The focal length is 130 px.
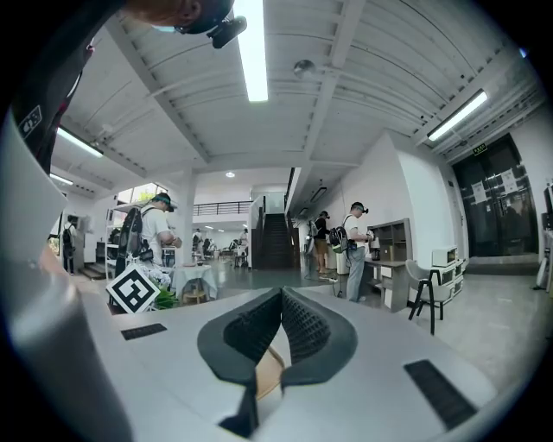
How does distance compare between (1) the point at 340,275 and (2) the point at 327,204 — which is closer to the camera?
(1) the point at 340,275

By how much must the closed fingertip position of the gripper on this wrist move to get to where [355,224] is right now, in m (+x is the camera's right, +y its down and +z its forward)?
(1.187, -0.017, 1.730)

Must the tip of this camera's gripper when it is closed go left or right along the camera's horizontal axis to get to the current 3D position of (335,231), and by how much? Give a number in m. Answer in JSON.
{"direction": "right", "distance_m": 0.928}

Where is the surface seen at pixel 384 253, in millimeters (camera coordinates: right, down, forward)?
(1879, 565, 1929)

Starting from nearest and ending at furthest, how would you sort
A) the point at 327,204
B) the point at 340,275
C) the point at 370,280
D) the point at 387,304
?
the point at 387,304, the point at 370,280, the point at 340,275, the point at 327,204

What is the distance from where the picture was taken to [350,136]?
6.819ft

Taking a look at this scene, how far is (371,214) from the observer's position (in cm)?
239.4

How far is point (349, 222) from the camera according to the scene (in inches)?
74.45

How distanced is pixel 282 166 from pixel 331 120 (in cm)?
128.0

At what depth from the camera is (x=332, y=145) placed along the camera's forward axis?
7.764 ft

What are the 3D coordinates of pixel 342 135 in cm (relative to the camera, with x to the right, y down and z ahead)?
(121.1, -163.4, 206.4)

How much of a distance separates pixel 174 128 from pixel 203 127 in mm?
488

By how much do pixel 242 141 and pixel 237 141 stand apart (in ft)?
0.325

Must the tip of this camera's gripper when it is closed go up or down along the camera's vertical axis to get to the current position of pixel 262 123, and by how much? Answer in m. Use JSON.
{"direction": "up", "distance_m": 1.666}

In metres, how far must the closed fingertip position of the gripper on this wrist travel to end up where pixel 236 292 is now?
2.515

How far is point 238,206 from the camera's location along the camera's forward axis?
528.4cm

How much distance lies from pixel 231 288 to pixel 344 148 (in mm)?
3616

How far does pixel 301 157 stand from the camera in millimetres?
2561

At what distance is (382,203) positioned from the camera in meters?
2.060

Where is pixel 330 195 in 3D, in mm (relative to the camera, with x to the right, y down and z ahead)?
(1835, -920, 4385)

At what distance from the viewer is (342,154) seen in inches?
102.15

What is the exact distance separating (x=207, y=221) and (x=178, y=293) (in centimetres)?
356.2

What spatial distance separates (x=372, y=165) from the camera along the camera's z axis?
2225 millimetres

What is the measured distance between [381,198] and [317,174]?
6.339 feet

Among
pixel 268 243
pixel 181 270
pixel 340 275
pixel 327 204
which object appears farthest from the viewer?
pixel 268 243

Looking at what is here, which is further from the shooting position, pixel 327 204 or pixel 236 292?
pixel 327 204
